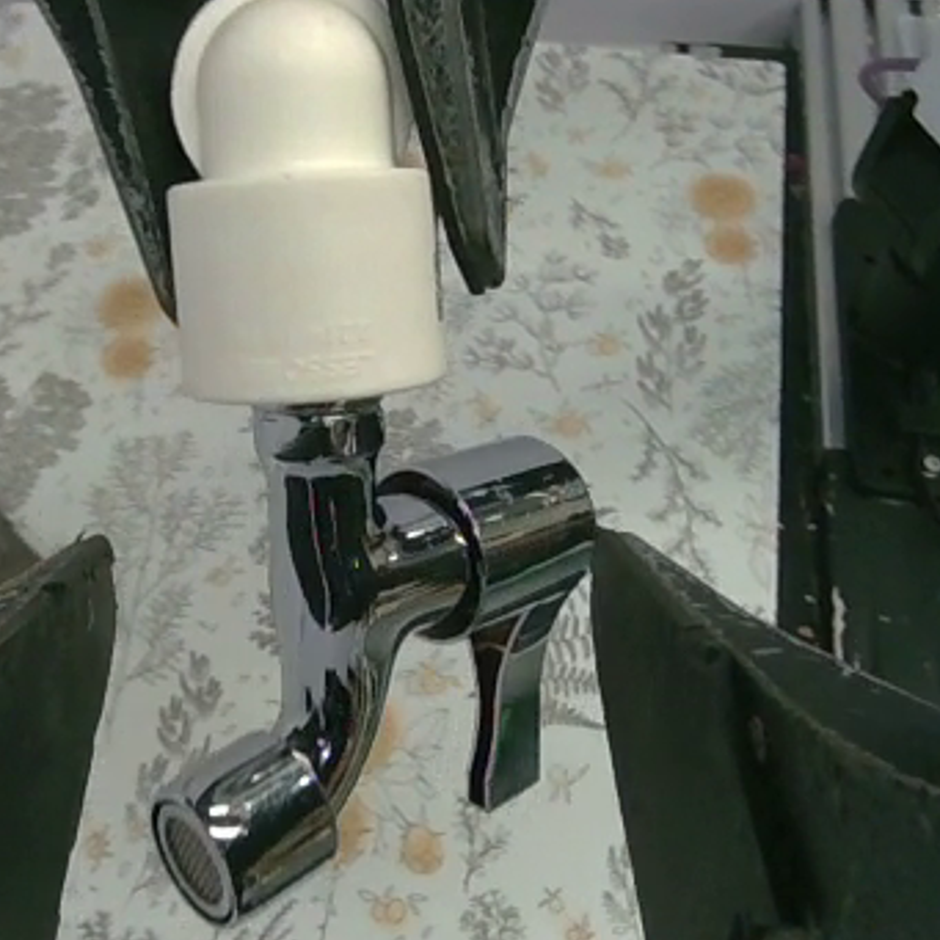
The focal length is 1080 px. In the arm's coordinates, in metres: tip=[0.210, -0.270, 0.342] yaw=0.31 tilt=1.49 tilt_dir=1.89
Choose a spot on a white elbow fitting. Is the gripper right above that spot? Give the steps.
White elbow fitting: at (301, 243)
Where the gripper would land: (349, 567)
Error right in the picture ≈ -0.002 m
Error up in the picture ≈ 0.027 m
Picture right, in the arm's axes = (cos(yaw), sin(yaw)) = (cos(0.31), sin(0.31)) = (0.952, 0.305)
Picture up, in the arm's axes = (-sin(yaw), cos(yaw)) = (-0.305, 0.952)
Move = error right · picture right + error up · picture up = -0.002 · (0.952, 0.305) + 0.027 · (-0.305, 0.952) = (-0.010, 0.025) m
New position = tip + move = (0.210, -0.270) + (-0.010, 0.025) = (0.200, -0.245) m
Distance to move = √((-0.010)² + 0.025²) = 0.027 m
Lined up (within 0.02 m)? 0.027 ≥ 0.02, so no
